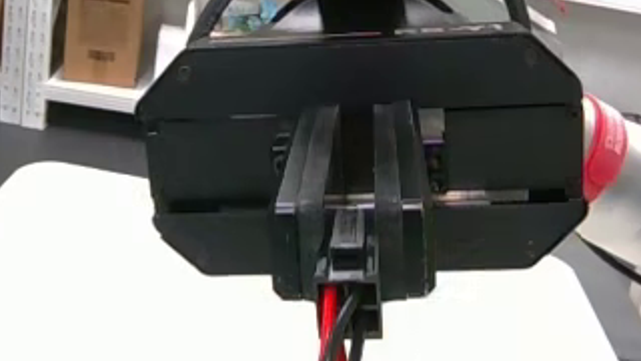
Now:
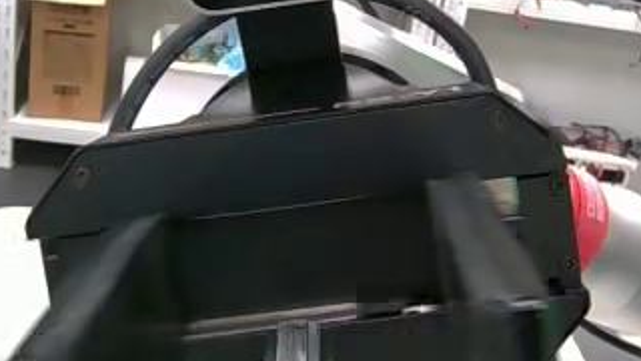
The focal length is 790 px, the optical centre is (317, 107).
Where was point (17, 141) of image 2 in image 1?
[50, 103]
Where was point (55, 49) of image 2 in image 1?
[91, 14]
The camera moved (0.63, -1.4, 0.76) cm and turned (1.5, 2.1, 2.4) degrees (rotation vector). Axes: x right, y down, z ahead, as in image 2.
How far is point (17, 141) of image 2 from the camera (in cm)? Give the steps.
Same point in image 1: (50, 103)
Lens distortion: small
Corrected for the turn = (50, 103) rotated by (-1.5, -2.1, -2.4) degrees = (18, 136)
Disparity in y = 136 - 141 = -5 px, too small to triangulate
Estimated depth: about 265.7 cm
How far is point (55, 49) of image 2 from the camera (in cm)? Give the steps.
Same point in image 1: (91, 14)
Lens distortion: small
Corrected for the turn = (91, 14) rotated by (-1.5, -2.1, -2.4) degrees = (57, 44)
Disparity in y = 44 - 49 = -5 px, too small to triangulate
Estimated depth: about 251.1 cm
